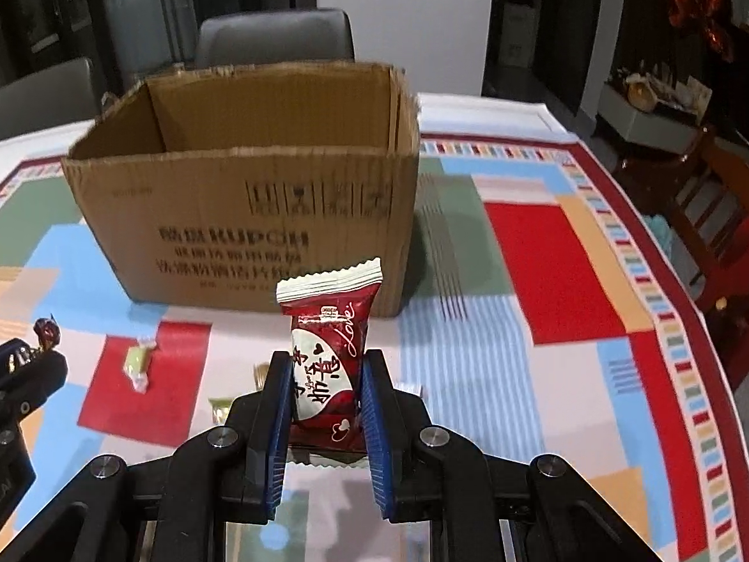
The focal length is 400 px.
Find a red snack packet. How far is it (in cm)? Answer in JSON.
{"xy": [328, 307], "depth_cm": 11.2}
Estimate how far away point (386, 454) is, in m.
0.071
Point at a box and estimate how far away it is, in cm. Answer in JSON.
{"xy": [215, 186], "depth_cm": 21.9}
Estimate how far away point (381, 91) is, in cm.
30.8
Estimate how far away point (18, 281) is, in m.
0.349
